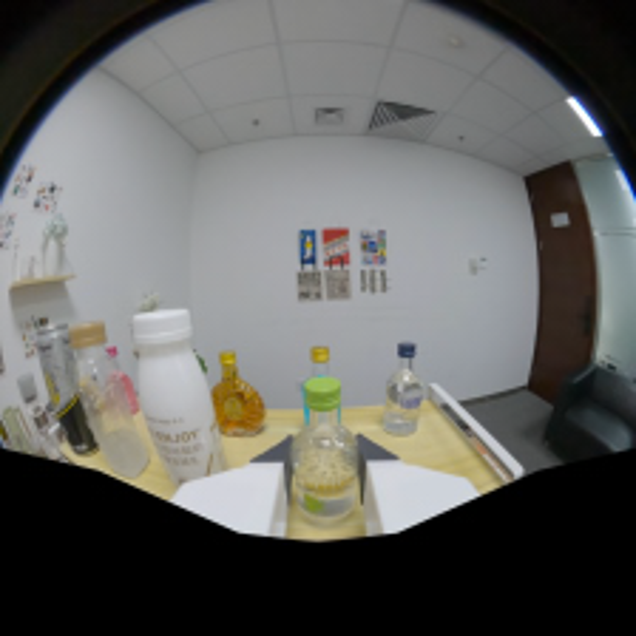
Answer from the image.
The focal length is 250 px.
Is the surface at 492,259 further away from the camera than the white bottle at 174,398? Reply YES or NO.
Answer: YES
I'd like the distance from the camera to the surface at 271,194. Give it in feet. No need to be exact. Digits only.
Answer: 6
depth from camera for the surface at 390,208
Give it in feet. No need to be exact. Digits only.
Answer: 6
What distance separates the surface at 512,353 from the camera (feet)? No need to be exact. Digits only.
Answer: 7
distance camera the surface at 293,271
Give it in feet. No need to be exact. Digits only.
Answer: 6
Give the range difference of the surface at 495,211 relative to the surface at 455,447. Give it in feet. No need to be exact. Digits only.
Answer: 5
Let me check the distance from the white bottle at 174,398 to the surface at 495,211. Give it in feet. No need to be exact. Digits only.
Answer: 9
